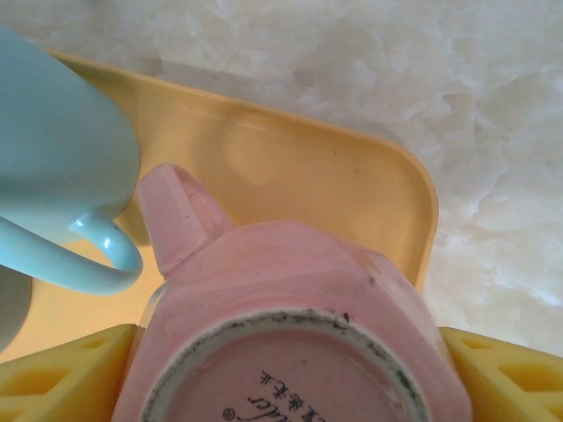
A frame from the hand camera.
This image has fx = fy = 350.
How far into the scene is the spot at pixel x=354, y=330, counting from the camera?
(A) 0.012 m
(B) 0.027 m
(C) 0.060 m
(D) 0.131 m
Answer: (C)
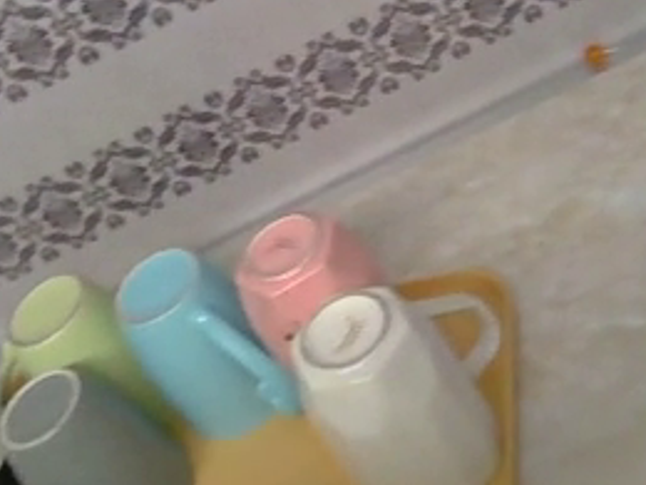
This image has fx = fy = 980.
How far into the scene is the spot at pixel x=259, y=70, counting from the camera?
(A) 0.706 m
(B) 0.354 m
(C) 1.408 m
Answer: (A)
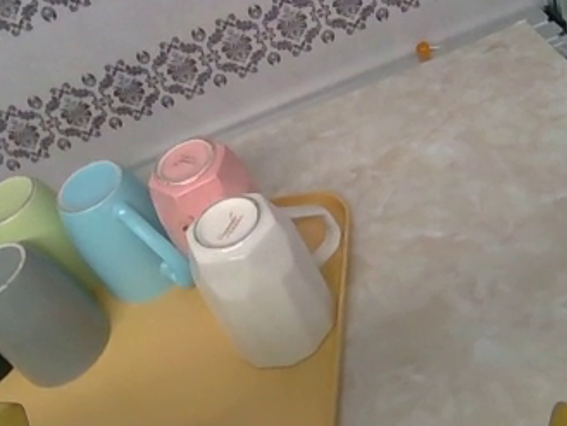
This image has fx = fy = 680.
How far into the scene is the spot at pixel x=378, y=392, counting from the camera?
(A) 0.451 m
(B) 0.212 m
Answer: (A)
